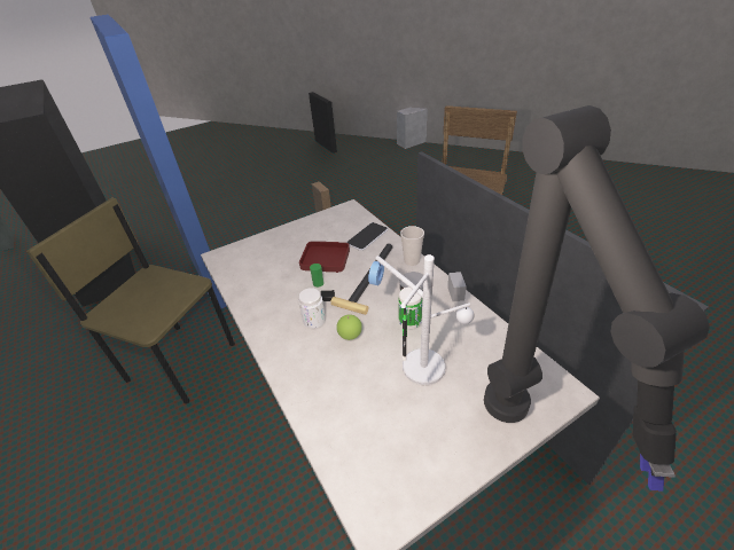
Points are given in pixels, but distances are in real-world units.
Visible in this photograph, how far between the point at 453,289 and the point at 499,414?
388 mm

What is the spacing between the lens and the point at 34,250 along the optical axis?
161.5 cm

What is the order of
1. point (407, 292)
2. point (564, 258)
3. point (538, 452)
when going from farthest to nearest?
1. point (538, 452)
2. point (564, 258)
3. point (407, 292)

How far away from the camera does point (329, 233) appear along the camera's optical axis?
1534 mm

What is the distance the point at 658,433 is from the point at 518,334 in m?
0.262

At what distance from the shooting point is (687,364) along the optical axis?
2.042m

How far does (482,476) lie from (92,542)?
159.9 cm

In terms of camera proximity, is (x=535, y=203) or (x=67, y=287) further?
(x=67, y=287)

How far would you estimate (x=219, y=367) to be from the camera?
219.3 centimetres

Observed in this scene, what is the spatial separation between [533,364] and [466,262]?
3.120ft

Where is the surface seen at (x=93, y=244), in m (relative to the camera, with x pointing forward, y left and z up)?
(1.835, 1.199, 0.133)

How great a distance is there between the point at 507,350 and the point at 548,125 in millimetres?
449

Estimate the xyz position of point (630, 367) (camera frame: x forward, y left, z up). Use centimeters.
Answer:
(126.5, -79.5, -27.9)

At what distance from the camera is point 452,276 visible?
122.7cm

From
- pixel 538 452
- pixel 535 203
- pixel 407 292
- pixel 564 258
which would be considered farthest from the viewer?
pixel 538 452

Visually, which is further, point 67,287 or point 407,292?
point 67,287

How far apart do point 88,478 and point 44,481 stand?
0.625 ft

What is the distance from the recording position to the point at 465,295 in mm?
1213

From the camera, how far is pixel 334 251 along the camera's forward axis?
56.78 inches

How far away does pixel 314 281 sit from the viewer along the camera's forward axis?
4.250ft

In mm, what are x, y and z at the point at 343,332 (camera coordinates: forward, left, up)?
(1102, 62, -152)

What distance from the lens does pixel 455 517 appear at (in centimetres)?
158.5
